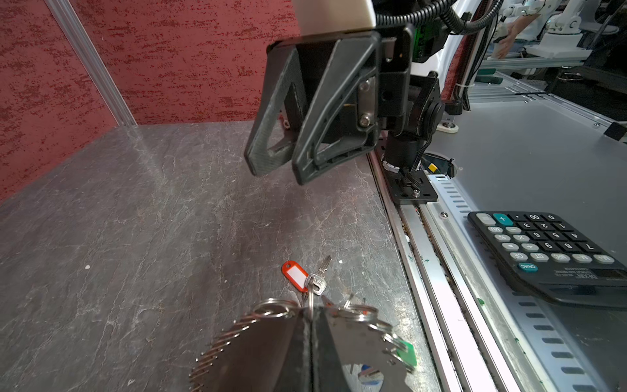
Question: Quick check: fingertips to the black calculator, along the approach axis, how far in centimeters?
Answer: 11.6

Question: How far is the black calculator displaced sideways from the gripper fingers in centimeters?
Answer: right by 26.2

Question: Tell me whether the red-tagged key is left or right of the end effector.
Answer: left

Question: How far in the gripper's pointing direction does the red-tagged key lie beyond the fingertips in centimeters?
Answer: 14.9

